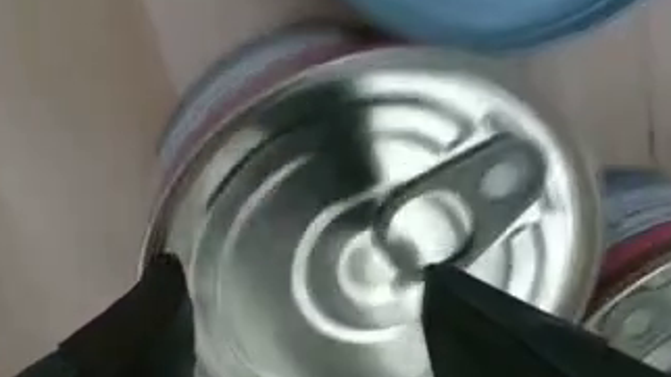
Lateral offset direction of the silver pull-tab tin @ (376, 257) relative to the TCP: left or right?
Right.
